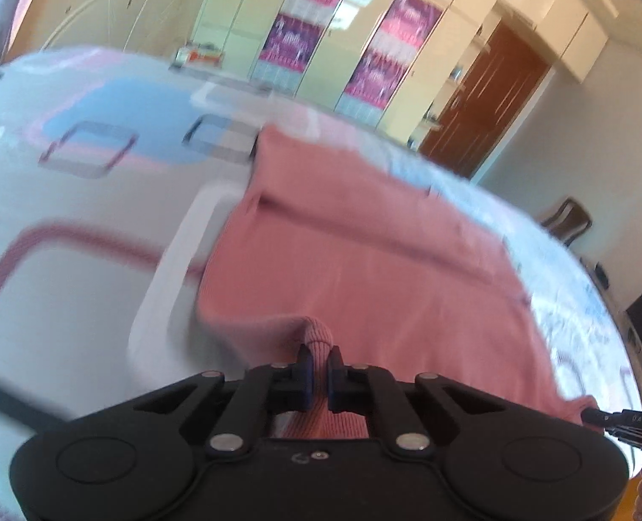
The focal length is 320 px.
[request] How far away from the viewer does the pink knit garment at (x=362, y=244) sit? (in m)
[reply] approximately 0.36 meters
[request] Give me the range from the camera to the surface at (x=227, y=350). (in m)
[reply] approximately 0.21 meters
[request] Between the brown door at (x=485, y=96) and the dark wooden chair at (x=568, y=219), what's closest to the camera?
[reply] the dark wooden chair
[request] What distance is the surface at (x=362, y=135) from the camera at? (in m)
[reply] approximately 0.69 meters
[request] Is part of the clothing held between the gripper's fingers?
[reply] Yes, a ribbed end of the clothing is between the gripper's fingers.
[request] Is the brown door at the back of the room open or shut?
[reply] The brown door looks shut.
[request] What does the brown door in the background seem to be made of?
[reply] The brown door seems to be made of wood.
